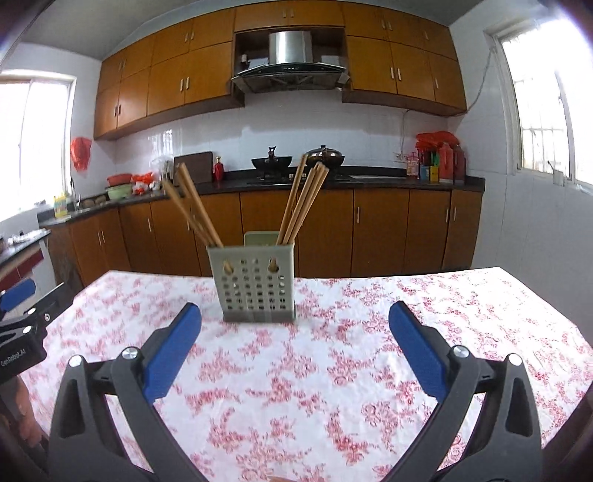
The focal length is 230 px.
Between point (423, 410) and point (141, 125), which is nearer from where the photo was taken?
point (423, 410)

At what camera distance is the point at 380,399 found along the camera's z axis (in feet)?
0.667

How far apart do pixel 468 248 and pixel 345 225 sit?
1.106 metres

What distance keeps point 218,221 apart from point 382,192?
3.601ft

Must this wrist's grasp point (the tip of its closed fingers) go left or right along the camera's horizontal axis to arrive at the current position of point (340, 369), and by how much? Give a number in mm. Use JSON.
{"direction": "right", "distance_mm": 57}

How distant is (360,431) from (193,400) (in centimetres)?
19.1

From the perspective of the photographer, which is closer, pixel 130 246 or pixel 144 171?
pixel 130 246

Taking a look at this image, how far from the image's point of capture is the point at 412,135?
5.639 ft

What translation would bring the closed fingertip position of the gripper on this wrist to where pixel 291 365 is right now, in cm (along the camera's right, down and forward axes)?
(-0.6, 12.6, 13.9)

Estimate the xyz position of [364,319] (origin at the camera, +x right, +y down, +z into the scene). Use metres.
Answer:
(0.116, 0.130, 0.357)

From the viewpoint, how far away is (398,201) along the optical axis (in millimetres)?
1391

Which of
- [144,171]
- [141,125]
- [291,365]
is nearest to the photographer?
[291,365]

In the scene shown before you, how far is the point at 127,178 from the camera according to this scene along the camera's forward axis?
5.599 feet

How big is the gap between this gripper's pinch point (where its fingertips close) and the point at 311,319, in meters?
0.254

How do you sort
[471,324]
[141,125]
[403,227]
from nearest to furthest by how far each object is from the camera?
[471,324] → [403,227] → [141,125]

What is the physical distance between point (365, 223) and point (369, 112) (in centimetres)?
105.2

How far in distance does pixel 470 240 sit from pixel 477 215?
0.697 feet

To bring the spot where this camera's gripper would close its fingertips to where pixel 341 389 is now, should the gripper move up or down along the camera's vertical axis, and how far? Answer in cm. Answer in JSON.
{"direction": "down", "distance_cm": 14.0}

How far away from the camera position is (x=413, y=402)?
0.619 ft

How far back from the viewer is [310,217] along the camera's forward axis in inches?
56.91

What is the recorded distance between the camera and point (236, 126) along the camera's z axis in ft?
5.776

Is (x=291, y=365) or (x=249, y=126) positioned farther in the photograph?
(x=249, y=126)

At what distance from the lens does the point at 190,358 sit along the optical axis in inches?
10.59

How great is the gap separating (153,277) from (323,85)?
5.989ft

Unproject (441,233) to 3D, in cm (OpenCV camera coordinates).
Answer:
(108.9, -6.1, 144.7)

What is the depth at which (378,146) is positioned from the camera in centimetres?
177.4

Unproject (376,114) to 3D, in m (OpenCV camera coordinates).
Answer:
(0.714, -1.118, 1.683)
